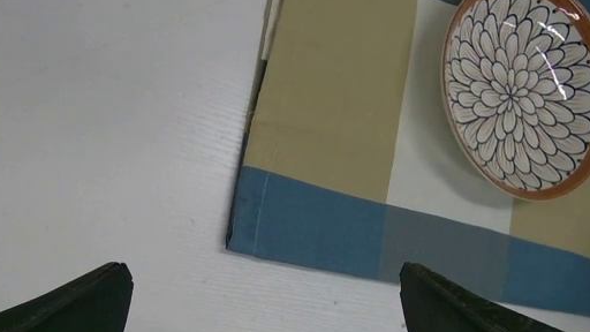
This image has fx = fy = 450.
The fingertips would come level with the plate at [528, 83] after a forward move of 29.8 cm.
The side of the gripper that the placemat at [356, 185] is on is the right.
Measured along the approach axis, the fingertips are short of the placemat by 18.1 cm.
The side offset from the fingertips to the plate works out to 24.7 cm to the right.
